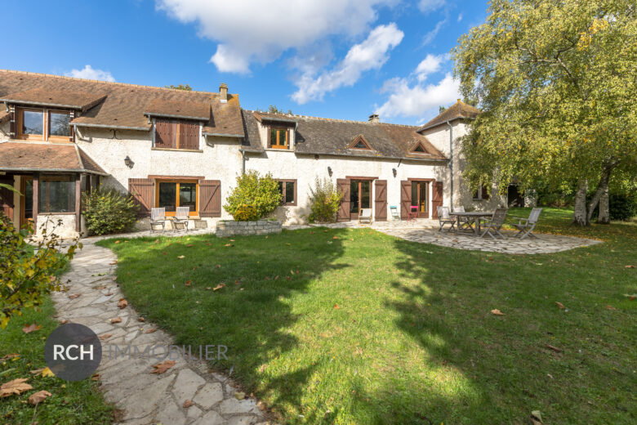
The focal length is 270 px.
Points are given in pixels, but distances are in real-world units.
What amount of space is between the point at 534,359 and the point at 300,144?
13.0 meters

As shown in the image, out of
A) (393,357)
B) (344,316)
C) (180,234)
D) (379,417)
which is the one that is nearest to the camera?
(379,417)

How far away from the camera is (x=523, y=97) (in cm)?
1065

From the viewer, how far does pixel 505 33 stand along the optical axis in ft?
35.3

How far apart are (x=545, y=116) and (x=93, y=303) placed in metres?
14.1

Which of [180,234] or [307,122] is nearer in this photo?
[180,234]

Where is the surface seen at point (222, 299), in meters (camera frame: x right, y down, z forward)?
(-1.33, 1.20, 3.75)

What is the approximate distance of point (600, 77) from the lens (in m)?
8.33

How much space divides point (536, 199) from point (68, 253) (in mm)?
26787

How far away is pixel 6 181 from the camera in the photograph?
10383mm

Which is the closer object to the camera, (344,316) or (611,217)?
(344,316)

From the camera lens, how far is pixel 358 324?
316 centimetres

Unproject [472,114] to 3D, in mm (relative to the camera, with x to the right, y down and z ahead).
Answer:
(9358, -5982, 16453)

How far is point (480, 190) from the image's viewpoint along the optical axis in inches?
655

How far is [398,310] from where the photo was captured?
3520 millimetres

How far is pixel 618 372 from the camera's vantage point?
2.41m

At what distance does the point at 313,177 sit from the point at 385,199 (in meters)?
4.34

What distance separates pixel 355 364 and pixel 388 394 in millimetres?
396

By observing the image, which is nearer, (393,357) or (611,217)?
(393,357)

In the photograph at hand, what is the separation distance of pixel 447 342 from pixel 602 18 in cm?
1391

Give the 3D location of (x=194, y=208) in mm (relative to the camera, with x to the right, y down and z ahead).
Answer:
(-5746, -209, 12570)

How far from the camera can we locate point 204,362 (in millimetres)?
2559

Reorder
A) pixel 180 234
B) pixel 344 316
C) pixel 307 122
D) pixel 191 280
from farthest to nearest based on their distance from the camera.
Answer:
pixel 307 122 → pixel 180 234 → pixel 191 280 → pixel 344 316
